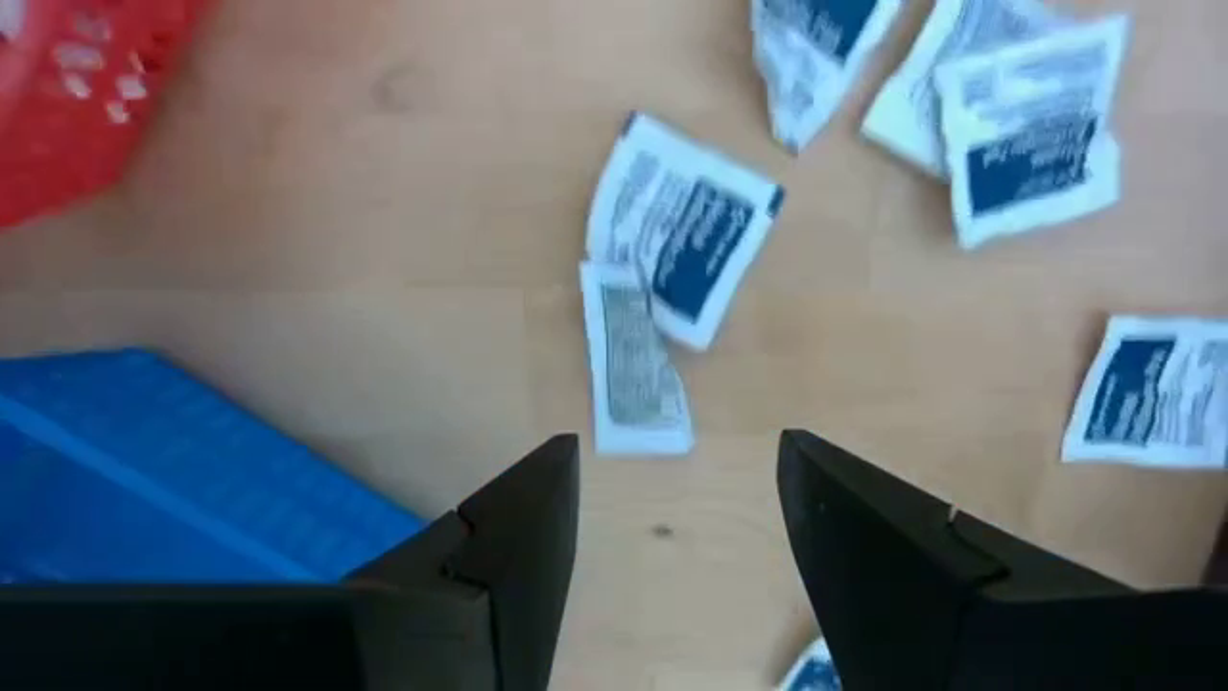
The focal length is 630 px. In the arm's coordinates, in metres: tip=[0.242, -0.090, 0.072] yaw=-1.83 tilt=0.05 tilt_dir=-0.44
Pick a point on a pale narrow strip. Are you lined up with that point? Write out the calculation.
Pale narrow strip: at (630, 365)
Where the gripper would land: (651, 340)
Gap right in the image ≈ -0.006 m
Gap up in the image ≈ -0.008 m
Image right, in the arm's axes = (cos(yaw), sin(yaw)) = (cos(-1.83), sin(-1.83)) = (-0.256, -0.967)
Image up, in the arm's axes = (-sin(yaw), cos(yaw)) = (0.967, -0.256)
Move = gap right · image right + gap up · image up = -0.006 · (-0.256, -0.967) + (-0.008) · (0.967, -0.256) = (-0.006, 0.008) m
New position = tip + move = (0.242, -0.090) + (-0.006, 0.008) = (0.236, -0.082) m
Length of the move = √((-0.006)² + 0.008²) = 0.010 m
Lined up (within 0.02 m)? 0.010 < 0.02, so yes
